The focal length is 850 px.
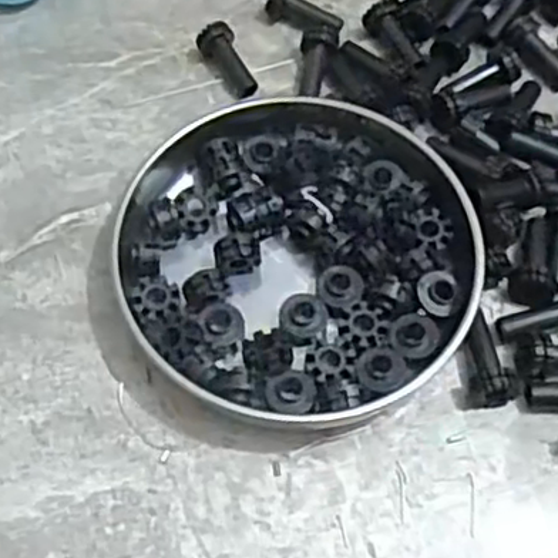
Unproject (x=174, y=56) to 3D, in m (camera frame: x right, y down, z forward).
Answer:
(-0.051, -0.110, 0.411)

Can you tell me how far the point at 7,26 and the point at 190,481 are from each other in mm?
248

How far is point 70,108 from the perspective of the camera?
393 mm

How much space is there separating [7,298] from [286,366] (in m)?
0.12

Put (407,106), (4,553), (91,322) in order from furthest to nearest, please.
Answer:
(407,106)
(91,322)
(4,553)

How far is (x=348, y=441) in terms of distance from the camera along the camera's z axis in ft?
1.06

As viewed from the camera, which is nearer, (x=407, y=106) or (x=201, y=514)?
(x=201, y=514)

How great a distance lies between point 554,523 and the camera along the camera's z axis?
12.37 inches

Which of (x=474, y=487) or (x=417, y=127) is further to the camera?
(x=417, y=127)

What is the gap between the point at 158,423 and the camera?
323 millimetres

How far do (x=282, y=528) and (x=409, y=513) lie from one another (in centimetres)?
4.5

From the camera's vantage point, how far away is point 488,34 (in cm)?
41.4

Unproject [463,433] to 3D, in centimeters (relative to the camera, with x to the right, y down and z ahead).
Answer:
(6.8, 5.7, 32.7)

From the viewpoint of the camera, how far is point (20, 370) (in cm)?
33.1

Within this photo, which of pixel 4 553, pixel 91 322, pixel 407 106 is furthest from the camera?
pixel 407 106

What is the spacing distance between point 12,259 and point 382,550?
18.5 centimetres

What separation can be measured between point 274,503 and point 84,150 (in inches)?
6.98

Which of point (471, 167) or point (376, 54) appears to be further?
point (376, 54)

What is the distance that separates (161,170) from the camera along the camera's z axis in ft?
1.21

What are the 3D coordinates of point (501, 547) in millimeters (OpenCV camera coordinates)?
(77, 92, 309)

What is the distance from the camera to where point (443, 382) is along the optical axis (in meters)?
0.34

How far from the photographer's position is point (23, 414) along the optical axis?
323 mm
